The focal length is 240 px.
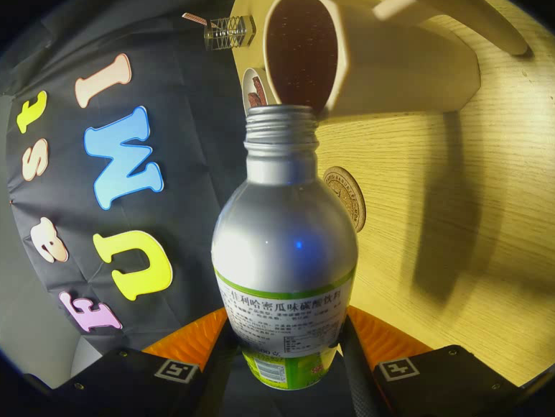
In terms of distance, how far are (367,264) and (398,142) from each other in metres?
0.182

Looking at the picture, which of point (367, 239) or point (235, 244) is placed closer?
point (235, 244)

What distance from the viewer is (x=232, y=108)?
68.8cm

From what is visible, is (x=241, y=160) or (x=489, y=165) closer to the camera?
(x=489, y=165)

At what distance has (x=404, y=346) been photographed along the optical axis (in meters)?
0.079

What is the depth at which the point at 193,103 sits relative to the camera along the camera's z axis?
2.160 feet

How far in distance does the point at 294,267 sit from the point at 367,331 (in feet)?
0.226

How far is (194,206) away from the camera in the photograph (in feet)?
2.353

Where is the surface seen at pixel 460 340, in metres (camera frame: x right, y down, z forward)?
(0.165, 0.137, 0.130)

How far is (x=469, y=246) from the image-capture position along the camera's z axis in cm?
12.4

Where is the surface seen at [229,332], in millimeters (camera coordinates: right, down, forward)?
(-29, 82, 117)

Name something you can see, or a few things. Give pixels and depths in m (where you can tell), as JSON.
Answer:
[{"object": "wooden table", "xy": [504, 221]}, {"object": "little round printed disc", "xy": [345, 199]}, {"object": "cream cup", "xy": [369, 55]}, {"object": "silver metal bottle", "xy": [283, 235], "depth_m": 0.077}]

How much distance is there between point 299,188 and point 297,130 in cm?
2.4

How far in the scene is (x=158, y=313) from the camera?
2.453ft

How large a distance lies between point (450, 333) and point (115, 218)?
35.00 inches

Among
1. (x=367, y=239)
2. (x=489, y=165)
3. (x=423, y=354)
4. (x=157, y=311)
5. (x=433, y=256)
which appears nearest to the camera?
(x=423, y=354)

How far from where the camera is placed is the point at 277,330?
8.7cm

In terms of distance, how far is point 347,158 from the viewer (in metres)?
0.249
